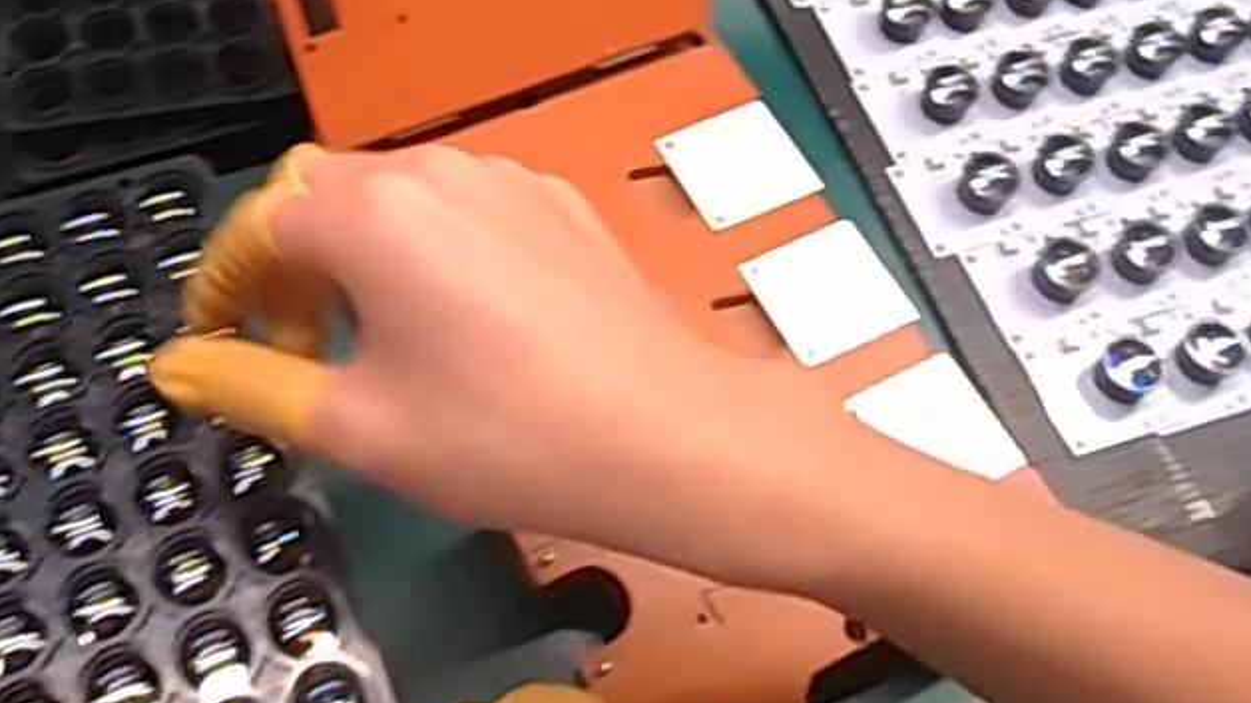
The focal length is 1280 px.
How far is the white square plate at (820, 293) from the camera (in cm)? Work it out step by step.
Edge pixels: (770, 321), (887, 268)
Physical span ≈ 4.5 cm
Span in the image = sqrt((887 - 770)^2 + (321 - 268)^2) = 128 px
Distance from the camera = focal length * physical span / span in the image = 1280 * 4.5 / 128 = 45.0 cm
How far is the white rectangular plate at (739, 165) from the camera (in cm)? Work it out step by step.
Edge pixels: (681, 189), (794, 142)
Physical span ≈ 4.5 cm
Span in the image = sqrt((794 - 681)^2 + (189 - 142)^2) = 122 px
Distance from the camera = focal length * physical span / span in the image = 1280 * 4.5 / 122 = 47.2 cm
